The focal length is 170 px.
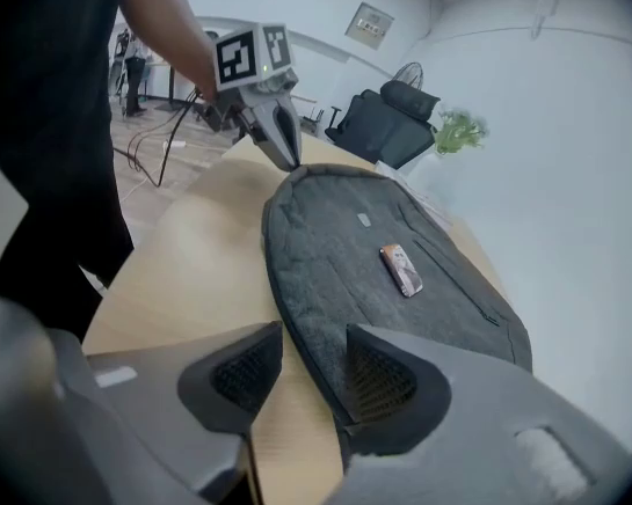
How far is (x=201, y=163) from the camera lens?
1.299 meters

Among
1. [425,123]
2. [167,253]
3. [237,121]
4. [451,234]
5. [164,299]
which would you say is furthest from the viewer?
[425,123]

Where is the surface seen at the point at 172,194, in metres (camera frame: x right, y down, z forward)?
(-1.054, -0.411, 1.020)

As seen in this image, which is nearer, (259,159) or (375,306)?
(375,306)

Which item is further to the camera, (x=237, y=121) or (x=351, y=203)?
(x=351, y=203)

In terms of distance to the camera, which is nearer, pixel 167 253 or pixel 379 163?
pixel 167 253

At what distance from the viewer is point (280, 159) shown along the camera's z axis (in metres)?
0.219

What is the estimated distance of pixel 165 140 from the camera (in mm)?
1277

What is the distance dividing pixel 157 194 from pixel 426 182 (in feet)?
5.187

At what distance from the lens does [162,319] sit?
0.112 meters

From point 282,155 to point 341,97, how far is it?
8.558 feet

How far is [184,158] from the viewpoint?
4.132ft

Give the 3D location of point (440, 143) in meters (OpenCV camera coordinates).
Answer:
(0.338, -0.289, 0.363)

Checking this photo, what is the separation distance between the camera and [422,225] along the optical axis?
236 millimetres

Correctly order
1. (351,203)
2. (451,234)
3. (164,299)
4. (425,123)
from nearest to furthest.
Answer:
(164,299)
(351,203)
(451,234)
(425,123)

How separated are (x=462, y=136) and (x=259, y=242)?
1.832 feet

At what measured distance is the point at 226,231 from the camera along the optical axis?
0.182 meters

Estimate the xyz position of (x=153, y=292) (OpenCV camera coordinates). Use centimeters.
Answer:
(-14.0, 3.7, 11.8)

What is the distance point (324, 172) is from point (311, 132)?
2391mm

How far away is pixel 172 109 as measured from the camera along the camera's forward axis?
1.697 meters

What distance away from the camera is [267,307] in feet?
0.513

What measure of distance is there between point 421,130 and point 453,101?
75.6 centimetres

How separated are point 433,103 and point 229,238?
1.009 m
